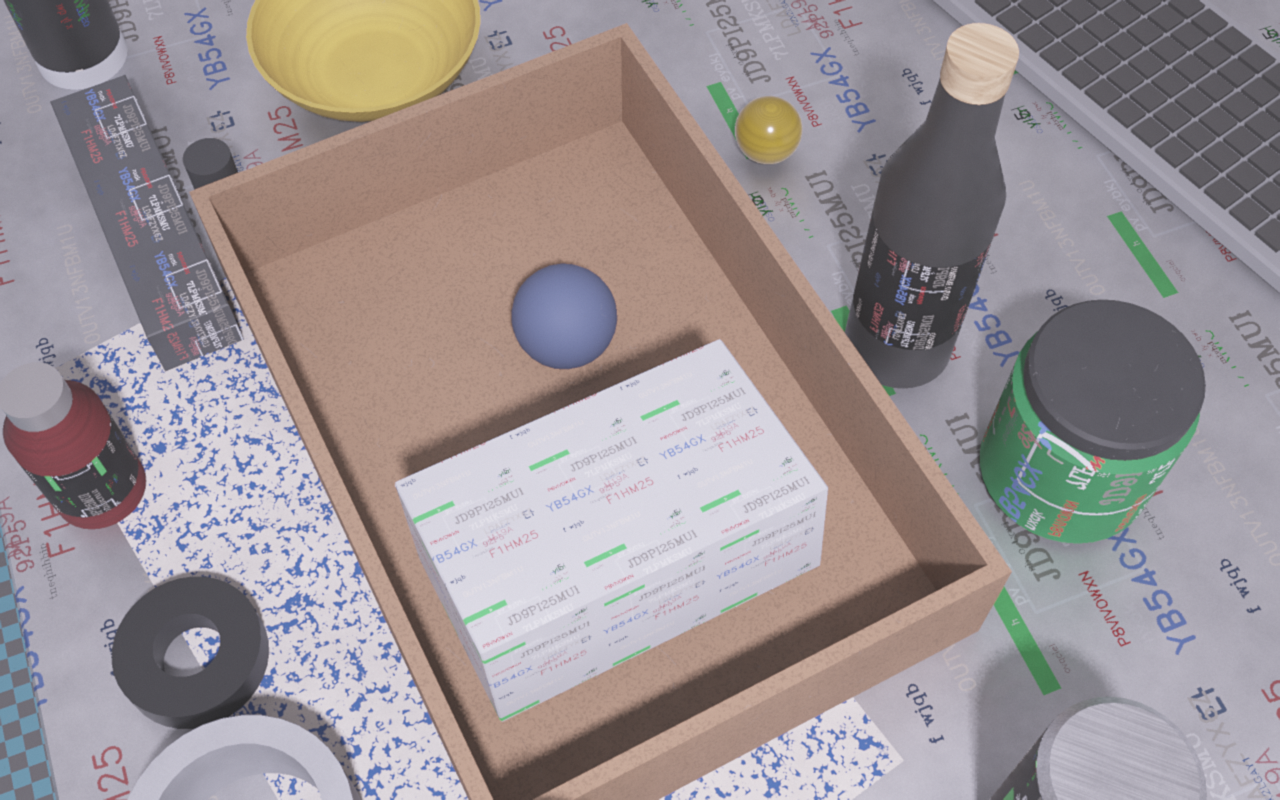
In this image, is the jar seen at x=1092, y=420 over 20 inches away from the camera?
Yep.
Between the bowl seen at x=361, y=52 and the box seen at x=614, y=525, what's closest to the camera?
The box.
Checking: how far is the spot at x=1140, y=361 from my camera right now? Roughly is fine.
27 inches.
